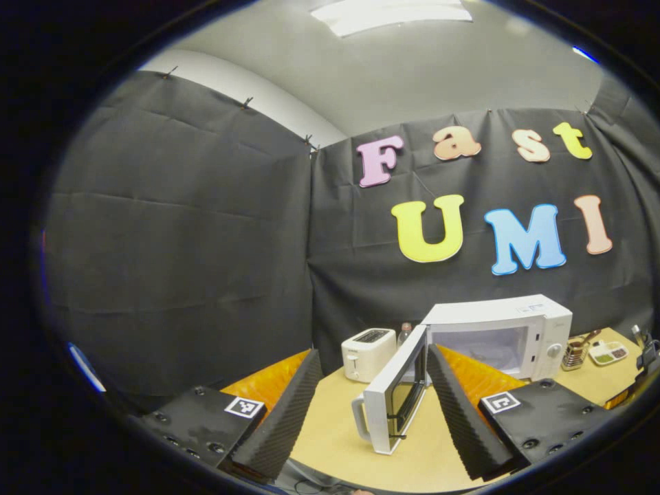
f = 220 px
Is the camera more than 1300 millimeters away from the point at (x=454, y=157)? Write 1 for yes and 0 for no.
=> 0
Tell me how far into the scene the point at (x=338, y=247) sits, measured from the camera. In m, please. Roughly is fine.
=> ~1.17 meters
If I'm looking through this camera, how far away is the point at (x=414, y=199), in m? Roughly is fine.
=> ~1.01 meters
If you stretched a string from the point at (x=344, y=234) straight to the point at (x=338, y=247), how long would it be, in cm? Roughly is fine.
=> ~9 centimeters
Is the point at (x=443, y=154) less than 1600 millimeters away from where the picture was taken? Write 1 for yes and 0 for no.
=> 1
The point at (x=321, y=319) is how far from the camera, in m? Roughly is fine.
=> ~1.15 meters
